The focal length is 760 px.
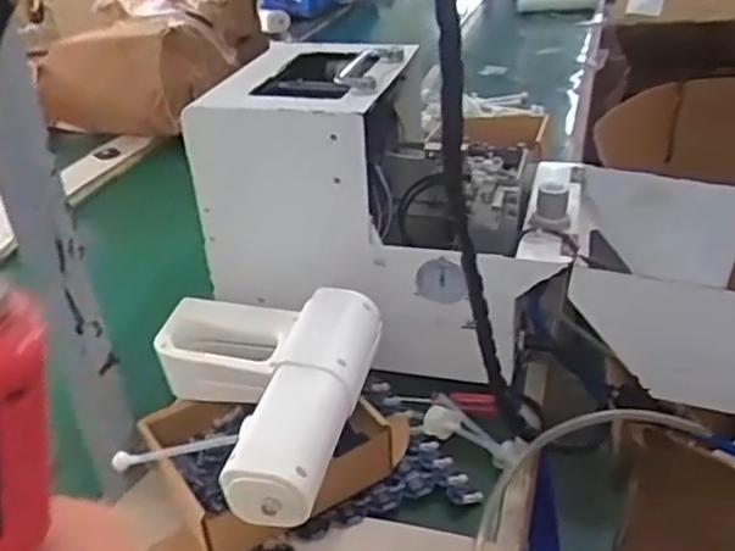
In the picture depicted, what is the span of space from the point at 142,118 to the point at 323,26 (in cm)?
134.0

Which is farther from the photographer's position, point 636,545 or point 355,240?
point 636,545

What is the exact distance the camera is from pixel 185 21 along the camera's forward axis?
1403 mm

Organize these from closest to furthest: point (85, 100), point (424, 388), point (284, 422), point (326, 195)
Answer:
point (284, 422) → point (326, 195) → point (424, 388) → point (85, 100)

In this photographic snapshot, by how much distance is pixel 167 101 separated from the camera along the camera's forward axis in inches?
52.91

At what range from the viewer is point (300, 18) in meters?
2.326

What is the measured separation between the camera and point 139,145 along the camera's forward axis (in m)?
1.422

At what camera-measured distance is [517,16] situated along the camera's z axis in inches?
95.10

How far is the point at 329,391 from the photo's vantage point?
1.886ft

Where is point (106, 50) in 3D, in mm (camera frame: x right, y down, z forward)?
(-441, -380, 1286)

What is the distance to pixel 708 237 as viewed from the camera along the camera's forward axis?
0.836m

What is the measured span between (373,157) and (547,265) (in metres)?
0.205

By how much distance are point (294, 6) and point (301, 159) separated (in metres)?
1.824

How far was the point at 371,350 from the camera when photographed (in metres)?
0.669

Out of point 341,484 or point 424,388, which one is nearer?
point 341,484

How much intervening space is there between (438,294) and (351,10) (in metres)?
2.211

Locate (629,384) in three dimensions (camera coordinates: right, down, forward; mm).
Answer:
(260, 108, 755)

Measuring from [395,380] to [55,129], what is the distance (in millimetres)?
1048

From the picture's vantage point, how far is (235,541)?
57.9cm

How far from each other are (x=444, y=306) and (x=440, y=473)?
157 mm

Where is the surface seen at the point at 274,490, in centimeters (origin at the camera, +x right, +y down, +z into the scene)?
(-6.2, 14.4, 50.9)

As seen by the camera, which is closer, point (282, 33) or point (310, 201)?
point (310, 201)

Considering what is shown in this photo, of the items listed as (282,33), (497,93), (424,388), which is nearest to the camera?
(424,388)
